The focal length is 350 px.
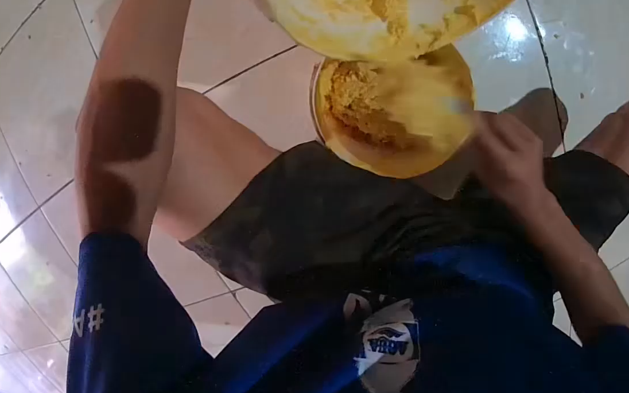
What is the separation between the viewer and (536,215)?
12.88 inches

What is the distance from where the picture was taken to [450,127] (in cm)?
29.0

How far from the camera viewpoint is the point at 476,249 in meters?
0.373

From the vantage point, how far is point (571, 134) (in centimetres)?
59.7

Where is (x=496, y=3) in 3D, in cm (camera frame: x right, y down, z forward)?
(20.6, -22.3, 32.1)

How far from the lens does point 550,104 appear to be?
579 millimetres

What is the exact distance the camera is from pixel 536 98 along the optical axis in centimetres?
58.1

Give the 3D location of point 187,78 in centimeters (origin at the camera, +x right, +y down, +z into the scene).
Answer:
(-23.0, -21.0, 58.0)

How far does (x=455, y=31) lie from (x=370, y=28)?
10.2cm

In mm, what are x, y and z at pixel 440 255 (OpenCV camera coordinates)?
(140, 66, 372)

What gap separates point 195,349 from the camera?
0.236m

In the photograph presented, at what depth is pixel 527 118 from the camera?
598 millimetres

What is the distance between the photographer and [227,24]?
58.5 centimetres
